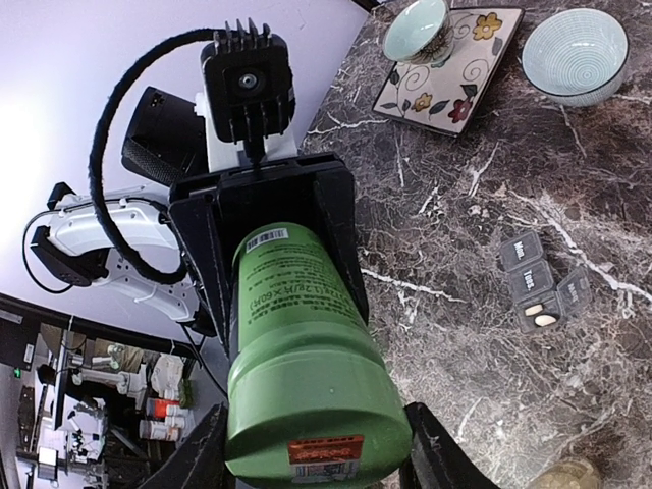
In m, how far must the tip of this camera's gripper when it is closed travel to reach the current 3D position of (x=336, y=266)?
0.073

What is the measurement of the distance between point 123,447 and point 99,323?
11.080 feet

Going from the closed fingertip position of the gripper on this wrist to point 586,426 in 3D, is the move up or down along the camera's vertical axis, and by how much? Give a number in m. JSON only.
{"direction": "down", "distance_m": 0.088}

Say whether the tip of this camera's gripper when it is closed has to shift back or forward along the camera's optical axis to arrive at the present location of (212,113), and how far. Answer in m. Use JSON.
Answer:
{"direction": "forward", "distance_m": 0.046}

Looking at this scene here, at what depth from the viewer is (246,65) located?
124 mm

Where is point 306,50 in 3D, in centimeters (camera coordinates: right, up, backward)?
(-2.3, 44.0, -70.6)

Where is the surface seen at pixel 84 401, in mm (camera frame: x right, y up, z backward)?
(-2324, -1566, -2717)

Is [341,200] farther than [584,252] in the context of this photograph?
No

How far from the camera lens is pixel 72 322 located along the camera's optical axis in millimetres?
709

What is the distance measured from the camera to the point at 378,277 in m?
0.438

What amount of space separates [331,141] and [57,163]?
57.9 cm

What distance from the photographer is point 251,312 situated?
0.108 m

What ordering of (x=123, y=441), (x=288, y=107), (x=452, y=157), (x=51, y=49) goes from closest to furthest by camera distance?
(x=288, y=107), (x=452, y=157), (x=51, y=49), (x=123, y=441)

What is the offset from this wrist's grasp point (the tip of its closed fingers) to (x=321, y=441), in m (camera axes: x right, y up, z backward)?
(0.001, 0.007, 0.022)

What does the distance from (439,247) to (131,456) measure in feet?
12.792

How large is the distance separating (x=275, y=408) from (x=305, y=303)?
38 millimetres

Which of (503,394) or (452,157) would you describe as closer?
(503,394)

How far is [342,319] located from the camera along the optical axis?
0.098 metres

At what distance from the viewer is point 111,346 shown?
1.180 metres

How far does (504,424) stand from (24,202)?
903 mm

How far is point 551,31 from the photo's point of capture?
0.248 meters

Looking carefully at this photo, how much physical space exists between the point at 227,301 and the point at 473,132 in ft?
1.179

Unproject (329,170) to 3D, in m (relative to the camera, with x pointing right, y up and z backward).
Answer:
(0.007, 0.038, -0.177)

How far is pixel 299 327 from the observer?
90mm

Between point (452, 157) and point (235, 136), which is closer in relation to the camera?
point (235, 136)

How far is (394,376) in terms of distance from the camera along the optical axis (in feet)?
1.202

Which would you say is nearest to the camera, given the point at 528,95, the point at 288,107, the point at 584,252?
the point at 288,107
